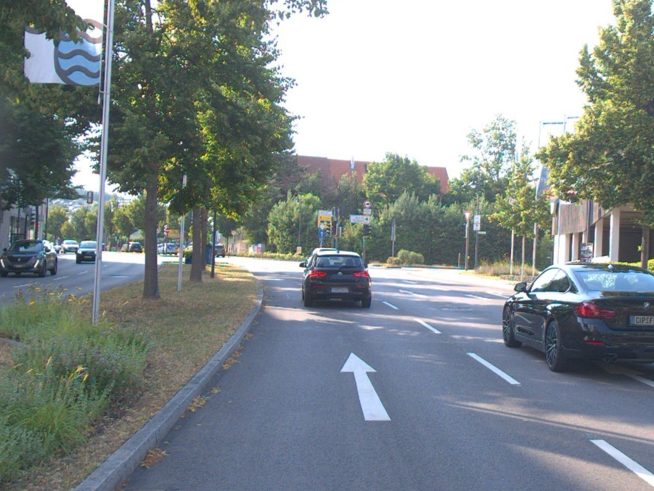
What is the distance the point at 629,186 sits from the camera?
2476 cm

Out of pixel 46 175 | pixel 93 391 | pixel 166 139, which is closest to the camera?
pixel 93 391

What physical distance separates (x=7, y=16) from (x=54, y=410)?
287 cm

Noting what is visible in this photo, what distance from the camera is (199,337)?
42.5ft

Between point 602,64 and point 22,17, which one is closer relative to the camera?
point 22,17

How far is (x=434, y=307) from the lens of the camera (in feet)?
74.0

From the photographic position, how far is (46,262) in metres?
37.0

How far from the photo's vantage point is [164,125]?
18462 mm

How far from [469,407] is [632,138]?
16.9m

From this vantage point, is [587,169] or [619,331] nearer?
[619,331]

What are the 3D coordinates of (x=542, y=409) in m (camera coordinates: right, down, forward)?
(2.13, 1.54, 8.06)

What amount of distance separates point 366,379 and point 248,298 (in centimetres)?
1286

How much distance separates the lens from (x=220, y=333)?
1364 centimetres

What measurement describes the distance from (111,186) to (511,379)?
10.3 metres

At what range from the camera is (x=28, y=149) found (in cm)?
4273

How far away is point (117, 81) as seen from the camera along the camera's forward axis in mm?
17662

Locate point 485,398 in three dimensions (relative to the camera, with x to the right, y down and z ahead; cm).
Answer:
(167, 153, 866)

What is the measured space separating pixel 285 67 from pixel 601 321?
11.6 meters

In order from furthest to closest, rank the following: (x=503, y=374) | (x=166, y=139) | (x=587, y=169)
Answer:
(x=587, y=169), (x=166, y=139), (x=503, y=374)

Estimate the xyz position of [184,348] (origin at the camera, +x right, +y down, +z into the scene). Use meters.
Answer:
(-1.95, 1.35, 11.61)

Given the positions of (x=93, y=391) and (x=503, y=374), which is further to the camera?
(x=503, y=374)

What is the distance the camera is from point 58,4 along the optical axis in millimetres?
7197

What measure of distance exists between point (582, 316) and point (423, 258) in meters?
64.0
